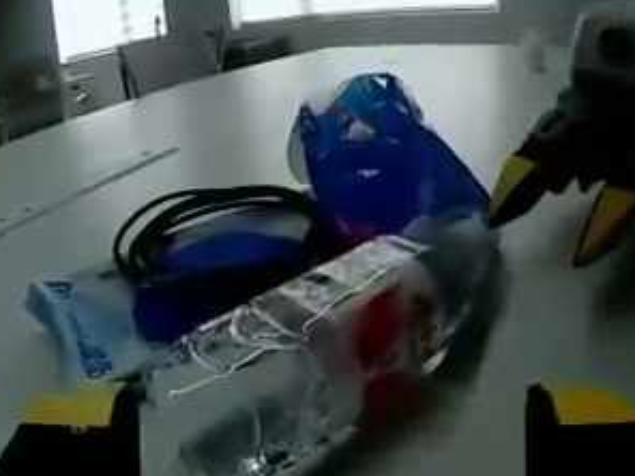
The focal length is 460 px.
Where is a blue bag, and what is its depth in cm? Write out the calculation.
Pixel: (382, 172)
Opposite edges: (327, 209), (429, 131)
Size in the image = sqrt((429 - 327)^2 + (209 - 131)^2) = 128 px
Real size: about 7.9 cm
Depth = focal length * real size / size in the image = 460 * 7.9 / 128 = 28.4 cm
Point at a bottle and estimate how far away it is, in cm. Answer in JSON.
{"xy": [282, 376], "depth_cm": 13.7}
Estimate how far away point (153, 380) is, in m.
0.132
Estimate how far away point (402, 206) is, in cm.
24.8
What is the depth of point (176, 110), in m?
0.880
